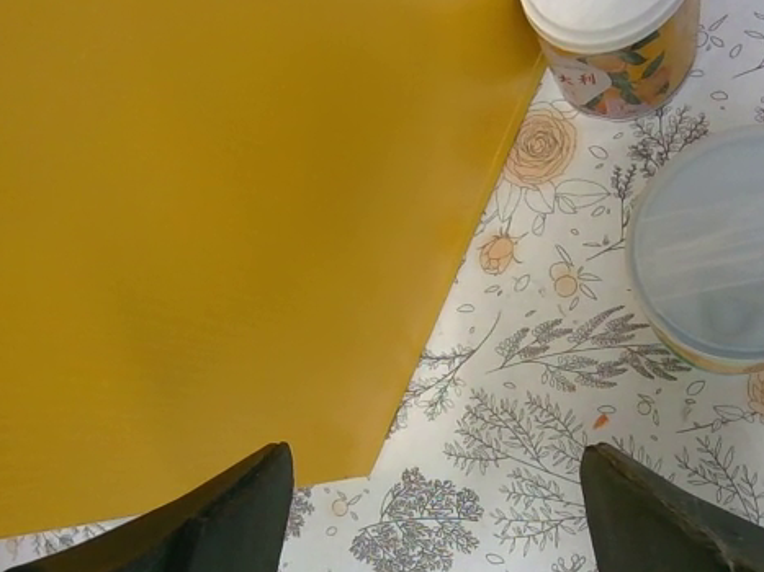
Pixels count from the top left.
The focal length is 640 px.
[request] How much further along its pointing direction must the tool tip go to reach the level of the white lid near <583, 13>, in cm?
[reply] 17.1 centimetres
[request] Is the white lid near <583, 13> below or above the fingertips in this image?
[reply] above
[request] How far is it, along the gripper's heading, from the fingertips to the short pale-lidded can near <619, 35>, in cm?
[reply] 16.2 centimetres
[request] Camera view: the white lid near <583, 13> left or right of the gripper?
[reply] right
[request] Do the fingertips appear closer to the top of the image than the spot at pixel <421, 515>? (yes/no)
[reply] yes
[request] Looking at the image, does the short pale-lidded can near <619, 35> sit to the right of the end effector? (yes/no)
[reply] yes
